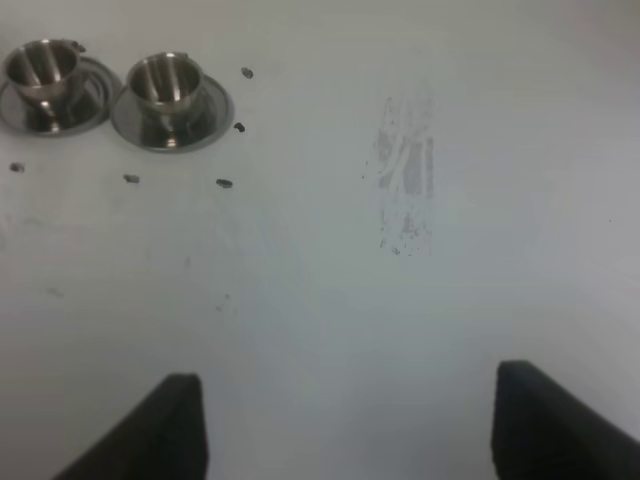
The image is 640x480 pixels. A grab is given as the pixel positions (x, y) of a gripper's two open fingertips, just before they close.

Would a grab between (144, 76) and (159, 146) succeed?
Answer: Yes

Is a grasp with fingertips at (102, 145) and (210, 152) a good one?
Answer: No

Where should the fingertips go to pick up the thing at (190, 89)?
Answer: [[118, 113], [223, 97]]

